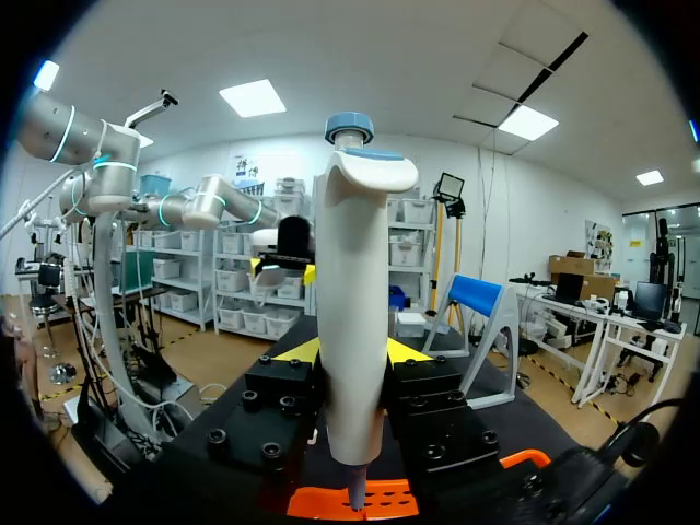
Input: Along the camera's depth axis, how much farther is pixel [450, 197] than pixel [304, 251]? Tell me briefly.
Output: 1.52 meters farther.
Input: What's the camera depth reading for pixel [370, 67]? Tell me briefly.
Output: It's 1.47 meters away.
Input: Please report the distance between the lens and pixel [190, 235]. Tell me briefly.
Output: Around 2.25 meters.
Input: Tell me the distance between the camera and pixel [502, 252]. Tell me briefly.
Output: Its depth is about 2.62 meters.
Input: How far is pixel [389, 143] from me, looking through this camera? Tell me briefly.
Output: Estimated at 2.69 meters.
